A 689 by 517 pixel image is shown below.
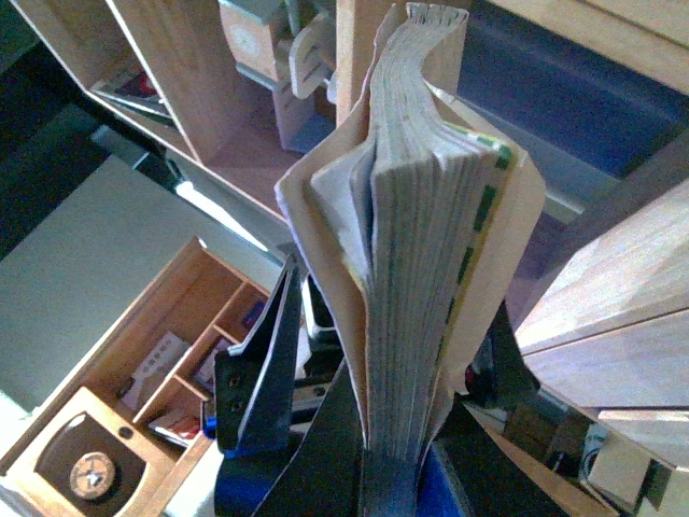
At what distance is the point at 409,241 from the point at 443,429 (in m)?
0.033

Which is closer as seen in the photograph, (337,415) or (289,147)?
(337,415)

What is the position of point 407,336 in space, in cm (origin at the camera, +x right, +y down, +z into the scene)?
(1.0, 1.2, 6.8)

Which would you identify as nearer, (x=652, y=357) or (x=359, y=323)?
(x=359, y=323)

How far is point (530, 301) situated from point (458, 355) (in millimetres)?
722

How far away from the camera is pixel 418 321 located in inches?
2.64

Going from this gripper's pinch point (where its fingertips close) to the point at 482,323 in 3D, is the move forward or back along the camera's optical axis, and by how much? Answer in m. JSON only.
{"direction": "back", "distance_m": 0.024}

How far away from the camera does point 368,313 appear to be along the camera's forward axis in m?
0.067

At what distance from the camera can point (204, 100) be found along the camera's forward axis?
0.713 m

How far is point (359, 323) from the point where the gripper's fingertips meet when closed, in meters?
0.031

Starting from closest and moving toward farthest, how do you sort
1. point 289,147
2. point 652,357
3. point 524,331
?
point 652,357 < point 524,331 < point 289,147

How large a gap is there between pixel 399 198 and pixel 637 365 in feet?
1.743

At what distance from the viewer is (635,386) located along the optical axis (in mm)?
509

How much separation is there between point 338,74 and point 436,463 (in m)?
0.360

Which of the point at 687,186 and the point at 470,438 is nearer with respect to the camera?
the point at 470,438

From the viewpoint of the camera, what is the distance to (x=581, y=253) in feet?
2.061

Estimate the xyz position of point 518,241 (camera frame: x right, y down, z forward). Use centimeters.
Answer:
(3.0, -0.4, 7.4)

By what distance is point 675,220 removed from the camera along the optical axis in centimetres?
42.0

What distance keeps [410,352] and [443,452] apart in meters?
0.016

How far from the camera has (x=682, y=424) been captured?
1.701ft

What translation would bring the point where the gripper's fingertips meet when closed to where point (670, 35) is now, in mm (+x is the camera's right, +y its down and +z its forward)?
(144, -129, 98)

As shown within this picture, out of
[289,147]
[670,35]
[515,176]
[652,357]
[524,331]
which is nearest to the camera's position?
[515,176]

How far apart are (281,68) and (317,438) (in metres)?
0.527

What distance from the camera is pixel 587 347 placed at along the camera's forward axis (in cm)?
50.2

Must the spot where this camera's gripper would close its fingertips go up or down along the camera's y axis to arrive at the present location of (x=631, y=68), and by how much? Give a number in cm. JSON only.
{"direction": "up", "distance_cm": 12.3}

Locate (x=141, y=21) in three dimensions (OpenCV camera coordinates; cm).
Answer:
(-25.5, -30.5, 53.4)

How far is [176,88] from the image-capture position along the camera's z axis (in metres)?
0.648
